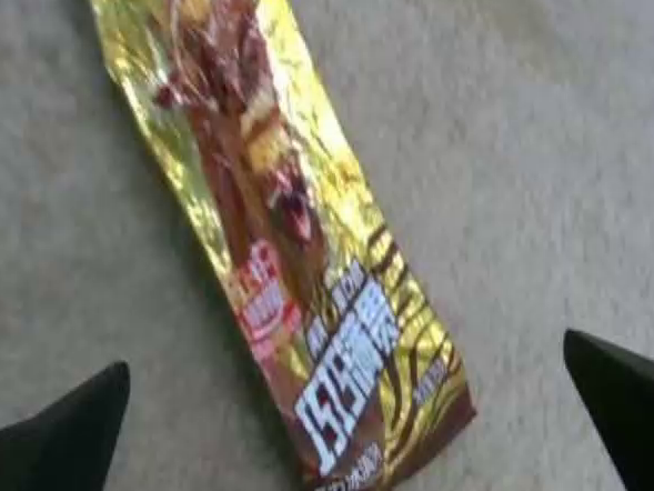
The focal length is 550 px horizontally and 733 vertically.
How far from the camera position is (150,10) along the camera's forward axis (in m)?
0.150

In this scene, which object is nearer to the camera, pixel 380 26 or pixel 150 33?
pixel 150 33

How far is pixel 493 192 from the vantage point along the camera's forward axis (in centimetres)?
22.9

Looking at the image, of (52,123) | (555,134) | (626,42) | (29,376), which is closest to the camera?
(29,376)

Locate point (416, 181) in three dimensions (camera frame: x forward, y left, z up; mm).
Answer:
(206, -33, 17)

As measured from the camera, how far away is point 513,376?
20.1 cm

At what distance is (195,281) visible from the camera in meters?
0.145

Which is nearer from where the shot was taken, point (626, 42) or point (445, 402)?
point (445, 402)

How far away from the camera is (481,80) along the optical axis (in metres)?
0.251

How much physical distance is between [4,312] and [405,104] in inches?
5.93

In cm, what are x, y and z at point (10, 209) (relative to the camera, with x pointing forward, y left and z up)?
(12.6, 7.4, 0.6)

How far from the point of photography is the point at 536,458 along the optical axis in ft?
0.633

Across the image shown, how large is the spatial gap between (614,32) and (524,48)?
0.102 meters

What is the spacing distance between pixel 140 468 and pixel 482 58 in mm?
204

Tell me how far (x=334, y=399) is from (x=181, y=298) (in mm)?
45

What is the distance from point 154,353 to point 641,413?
0.347 ft

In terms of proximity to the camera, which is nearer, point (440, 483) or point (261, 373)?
point (261, 373)

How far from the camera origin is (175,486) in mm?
126

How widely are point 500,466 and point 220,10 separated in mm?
140

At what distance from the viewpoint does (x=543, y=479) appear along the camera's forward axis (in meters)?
0.192

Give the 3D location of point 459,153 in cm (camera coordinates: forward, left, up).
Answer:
(22.5, -5.3, 2.7)

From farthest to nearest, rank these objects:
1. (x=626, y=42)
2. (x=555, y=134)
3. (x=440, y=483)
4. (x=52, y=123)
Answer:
(x=626, y=42)
(x=555, y=134)
(x=440, y=483)
(x=52, y=123)

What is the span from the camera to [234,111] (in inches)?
6.03
